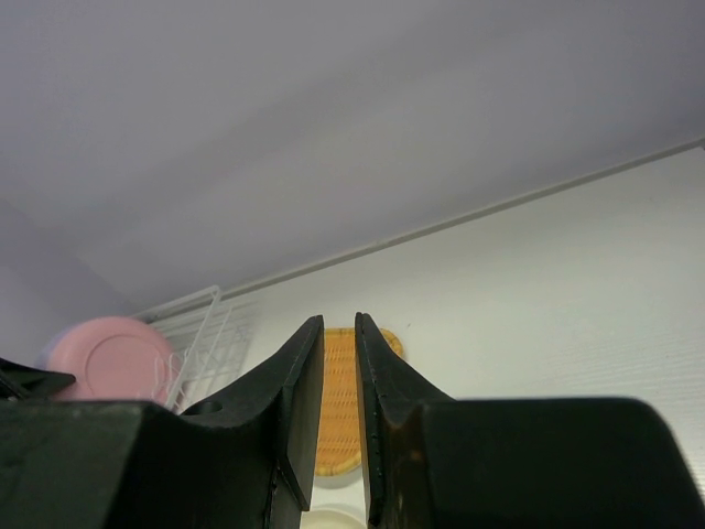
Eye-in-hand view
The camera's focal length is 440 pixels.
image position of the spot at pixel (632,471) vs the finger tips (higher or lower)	lower
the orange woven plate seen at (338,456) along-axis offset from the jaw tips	2.5 in
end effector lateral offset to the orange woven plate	0.5 in to the left
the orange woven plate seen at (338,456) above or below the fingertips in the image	below
